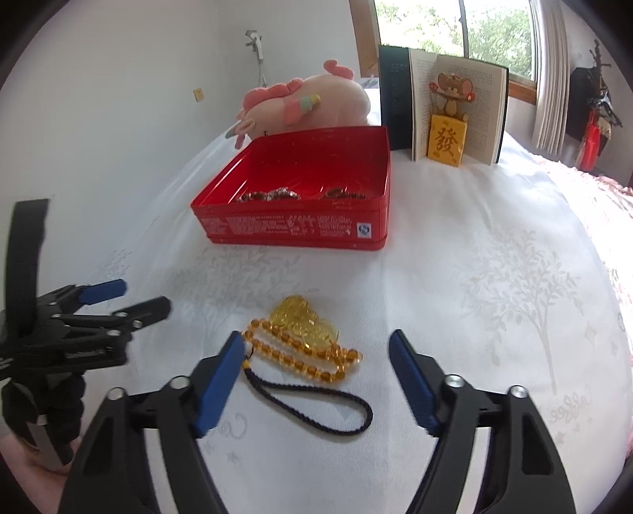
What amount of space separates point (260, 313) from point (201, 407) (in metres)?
0.178

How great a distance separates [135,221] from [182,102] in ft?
3.705

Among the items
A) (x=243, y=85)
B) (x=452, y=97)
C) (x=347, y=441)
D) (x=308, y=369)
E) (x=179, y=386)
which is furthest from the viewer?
(x=243, y=85)

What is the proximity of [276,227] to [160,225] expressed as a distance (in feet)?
1.008

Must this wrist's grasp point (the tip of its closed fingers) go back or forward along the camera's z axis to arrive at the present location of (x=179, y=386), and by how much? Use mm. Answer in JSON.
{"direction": "back", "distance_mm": 62}

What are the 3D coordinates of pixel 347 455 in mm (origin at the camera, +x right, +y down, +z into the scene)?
(23, 138, 139)

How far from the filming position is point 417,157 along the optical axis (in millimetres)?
373

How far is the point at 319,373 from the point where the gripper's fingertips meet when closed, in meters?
0.074

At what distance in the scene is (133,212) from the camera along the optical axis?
95.9cm

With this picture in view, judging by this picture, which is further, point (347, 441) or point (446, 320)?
point (446, 320)

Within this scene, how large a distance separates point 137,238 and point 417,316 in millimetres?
527

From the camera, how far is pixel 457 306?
200mm

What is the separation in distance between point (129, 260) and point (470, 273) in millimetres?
544

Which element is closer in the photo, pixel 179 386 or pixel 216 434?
pixel 179 386

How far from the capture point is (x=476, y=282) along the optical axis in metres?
0.210

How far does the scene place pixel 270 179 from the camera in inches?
16.48

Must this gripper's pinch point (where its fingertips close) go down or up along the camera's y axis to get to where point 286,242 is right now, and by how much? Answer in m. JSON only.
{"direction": "up", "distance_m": 0.068}

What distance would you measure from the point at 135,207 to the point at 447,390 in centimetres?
137.1

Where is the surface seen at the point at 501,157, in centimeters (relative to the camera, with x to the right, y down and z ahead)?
(39.6, -24.0, 36.6)

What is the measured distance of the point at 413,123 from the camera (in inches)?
12.72

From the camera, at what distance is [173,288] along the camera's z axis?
0.948 ft

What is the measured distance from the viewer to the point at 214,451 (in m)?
0.152

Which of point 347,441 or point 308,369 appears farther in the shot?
point 308,369

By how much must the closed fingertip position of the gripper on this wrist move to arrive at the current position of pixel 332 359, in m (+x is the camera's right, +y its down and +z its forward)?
(0.013, 0.040, 0.064)

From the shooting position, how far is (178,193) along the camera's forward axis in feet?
1.606

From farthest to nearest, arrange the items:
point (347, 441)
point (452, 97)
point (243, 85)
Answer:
point (243, 85) > point (452, 97) > point (347, 441)

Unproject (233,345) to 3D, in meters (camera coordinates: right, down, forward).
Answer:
(-0.037, 0.034, 0.100)
